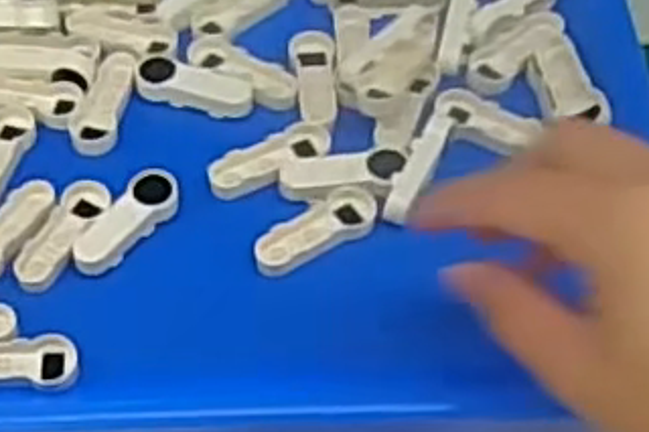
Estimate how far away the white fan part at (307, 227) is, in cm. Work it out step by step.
Edges: (254, 259), (376, 200)
True size ~ 5.1 cm
Size in the image = sqrt((376 - 254)**2 + (259 - 200)**2) = 136 px
Focal length ~ 1170 px
Distance = focal length * true size / size in the image = 1170 * 5.1 / 136 = 43.9 cm
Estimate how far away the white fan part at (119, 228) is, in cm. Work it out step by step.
Edges: (172, 175), (78, 271)
True size ~ 5.1 cm
Size in the image = sqrt((172 - 78)**2 + (271 - 175)**2) = 134 px
Distance = focal length * true size / size in the image = 1170 * 5.1 / 134 = 44.5 cm
